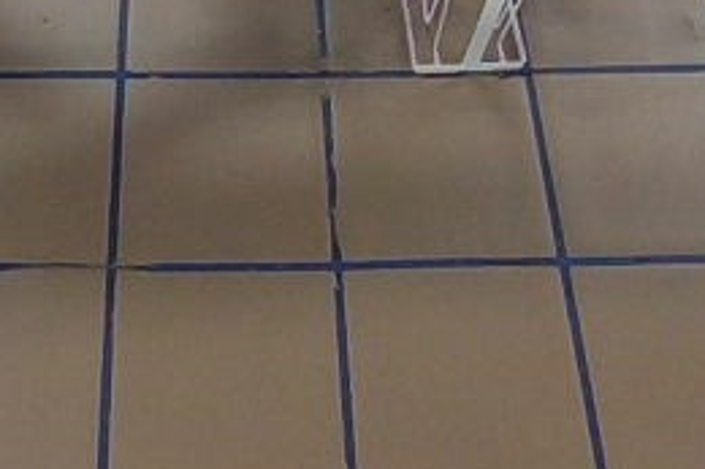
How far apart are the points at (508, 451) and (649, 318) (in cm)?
21.0
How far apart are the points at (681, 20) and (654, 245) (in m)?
0.306
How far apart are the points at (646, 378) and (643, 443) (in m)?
0.066
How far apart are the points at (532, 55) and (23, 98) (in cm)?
60.1
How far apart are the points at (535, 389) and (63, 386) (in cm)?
47.0
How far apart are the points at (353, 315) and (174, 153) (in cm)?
27.0
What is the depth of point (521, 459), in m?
0.959
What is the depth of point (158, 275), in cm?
105.7
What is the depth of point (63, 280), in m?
1.055
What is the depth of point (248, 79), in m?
1.178
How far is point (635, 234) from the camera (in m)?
1.072
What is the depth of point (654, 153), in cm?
111.9
